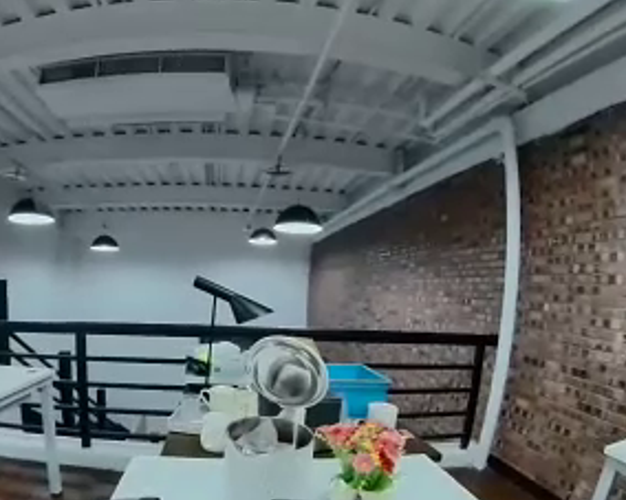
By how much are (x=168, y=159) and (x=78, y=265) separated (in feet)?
9.89

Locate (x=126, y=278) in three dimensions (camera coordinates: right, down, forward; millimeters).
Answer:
(-3240, 388, 5273)

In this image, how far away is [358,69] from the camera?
2.88 m

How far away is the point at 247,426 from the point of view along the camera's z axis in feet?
1.52

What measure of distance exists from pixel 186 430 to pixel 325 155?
12.526 ft

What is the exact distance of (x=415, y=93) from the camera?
3227 mm

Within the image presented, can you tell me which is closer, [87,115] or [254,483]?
[254,483]

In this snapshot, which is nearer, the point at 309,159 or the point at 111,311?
the point at 309,159

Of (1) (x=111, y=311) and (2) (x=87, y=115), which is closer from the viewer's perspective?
(2) (x=87, y=115)

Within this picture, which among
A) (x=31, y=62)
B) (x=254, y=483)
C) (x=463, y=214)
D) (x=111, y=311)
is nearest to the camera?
(x=254, y=483)

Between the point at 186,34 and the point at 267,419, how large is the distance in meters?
2.21

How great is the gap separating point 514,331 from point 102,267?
5.92 m

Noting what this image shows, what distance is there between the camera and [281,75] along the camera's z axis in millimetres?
2895

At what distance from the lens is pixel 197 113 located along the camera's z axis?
283.8cm

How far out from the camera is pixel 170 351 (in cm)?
507.2

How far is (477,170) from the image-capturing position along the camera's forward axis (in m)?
3.11

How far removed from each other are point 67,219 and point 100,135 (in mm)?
2447

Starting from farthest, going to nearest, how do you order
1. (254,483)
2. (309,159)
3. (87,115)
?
1. (309,159)
2. (87,115)
3. (254,483)

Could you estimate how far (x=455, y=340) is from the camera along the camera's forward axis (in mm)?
2439

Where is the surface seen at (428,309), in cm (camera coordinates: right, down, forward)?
(124.4, 58.8, 361.4)

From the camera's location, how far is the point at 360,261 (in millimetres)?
5485

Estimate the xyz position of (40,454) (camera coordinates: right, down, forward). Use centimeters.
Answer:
(-180.3, 133.6, 144.8)

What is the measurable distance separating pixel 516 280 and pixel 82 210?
20.736 feet
